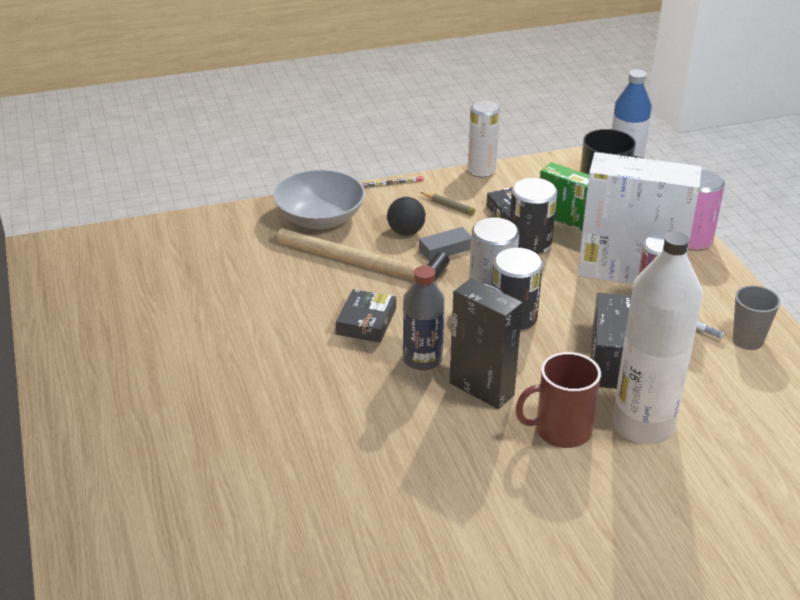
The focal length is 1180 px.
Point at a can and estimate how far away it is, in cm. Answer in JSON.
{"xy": [483, 138], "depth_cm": 211.9}
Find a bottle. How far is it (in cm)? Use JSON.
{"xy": [423, 321], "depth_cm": 168.5}
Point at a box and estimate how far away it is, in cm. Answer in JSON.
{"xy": [485, 342], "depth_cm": 162.2}
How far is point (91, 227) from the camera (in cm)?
203.5
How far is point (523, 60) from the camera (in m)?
4.549
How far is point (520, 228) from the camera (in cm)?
194.7
